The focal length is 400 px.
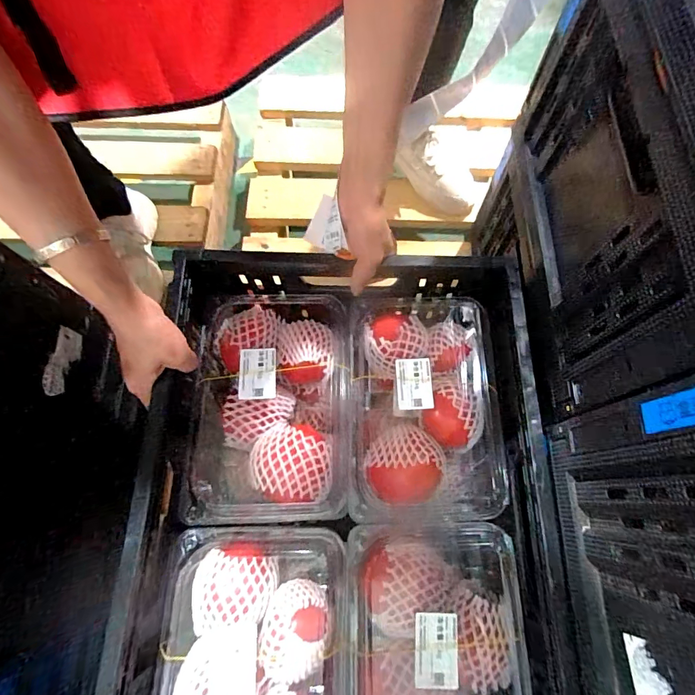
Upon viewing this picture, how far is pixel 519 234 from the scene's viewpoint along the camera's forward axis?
1.621 ft

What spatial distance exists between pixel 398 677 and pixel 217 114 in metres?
0.98

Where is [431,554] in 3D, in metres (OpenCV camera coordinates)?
(0.092, 0.223, 0.421)

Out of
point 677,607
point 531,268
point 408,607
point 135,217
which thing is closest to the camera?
point 677,607

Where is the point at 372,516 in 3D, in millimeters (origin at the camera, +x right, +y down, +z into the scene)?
(29, 183, 428)

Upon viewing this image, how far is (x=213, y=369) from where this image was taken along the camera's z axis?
514mm

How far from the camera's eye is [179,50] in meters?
0.41

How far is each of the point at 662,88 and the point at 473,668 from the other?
501mm

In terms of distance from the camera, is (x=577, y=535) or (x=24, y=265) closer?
(x=577, y=535)

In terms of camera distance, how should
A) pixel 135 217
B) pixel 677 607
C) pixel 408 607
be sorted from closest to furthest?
pixel 677 607 → pixel 408 607 → pixel 135 217

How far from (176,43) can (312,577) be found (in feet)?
1.78

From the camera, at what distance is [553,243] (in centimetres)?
42.9

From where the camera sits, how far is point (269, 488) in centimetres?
43.0

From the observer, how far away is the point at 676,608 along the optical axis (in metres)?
0.23

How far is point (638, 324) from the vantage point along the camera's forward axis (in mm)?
278

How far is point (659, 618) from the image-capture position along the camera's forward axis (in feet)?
0.81

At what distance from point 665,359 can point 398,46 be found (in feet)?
1.04

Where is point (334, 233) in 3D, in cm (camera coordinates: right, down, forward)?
(-1.2, -12.2, 43.9)

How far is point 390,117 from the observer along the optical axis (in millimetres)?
365

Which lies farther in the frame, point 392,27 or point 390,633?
point 390,633

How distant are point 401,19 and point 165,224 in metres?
0.59

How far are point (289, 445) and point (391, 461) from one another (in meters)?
0.11

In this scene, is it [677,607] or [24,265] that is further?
[24,265]
